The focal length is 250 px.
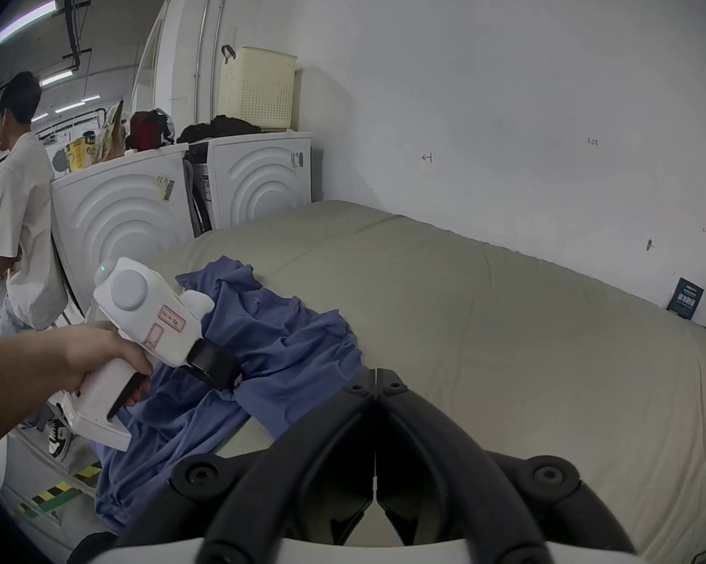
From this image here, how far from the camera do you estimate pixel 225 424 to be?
27.5 centimetres

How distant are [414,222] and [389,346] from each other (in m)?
0.703

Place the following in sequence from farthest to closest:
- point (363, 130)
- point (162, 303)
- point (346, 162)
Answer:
point (346, 162)
point (363, 130)
point (162, 303)

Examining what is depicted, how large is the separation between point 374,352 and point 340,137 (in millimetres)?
1172

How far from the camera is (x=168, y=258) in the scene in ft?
2.182

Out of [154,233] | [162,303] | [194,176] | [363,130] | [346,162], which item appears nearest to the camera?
[162,303]

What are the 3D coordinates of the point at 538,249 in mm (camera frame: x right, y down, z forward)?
(701, -115, 781)

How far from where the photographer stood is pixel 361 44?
2.815 ft

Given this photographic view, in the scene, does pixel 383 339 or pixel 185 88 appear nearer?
pixel 383 339

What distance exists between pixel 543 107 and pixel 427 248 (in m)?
0.679

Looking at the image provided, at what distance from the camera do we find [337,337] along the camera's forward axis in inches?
15.47

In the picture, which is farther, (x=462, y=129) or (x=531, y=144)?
(x=462, y=129)

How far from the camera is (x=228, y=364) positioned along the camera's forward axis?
11.22 inches

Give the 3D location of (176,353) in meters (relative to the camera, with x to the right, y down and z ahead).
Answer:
(-0.196, 0.081, 0.232)

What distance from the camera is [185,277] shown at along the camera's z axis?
53.4cm

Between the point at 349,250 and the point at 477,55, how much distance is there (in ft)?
2.927

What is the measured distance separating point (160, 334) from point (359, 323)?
325 millimetres

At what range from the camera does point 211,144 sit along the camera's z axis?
0.776 meters

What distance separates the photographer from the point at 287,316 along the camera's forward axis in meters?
0.425

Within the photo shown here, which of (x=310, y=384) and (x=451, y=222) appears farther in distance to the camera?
(x=451, y=222)

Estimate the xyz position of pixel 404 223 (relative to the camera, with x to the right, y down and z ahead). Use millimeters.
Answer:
(200, -228, 955)

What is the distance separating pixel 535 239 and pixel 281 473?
1.031 meters

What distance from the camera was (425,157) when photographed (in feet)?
3.091
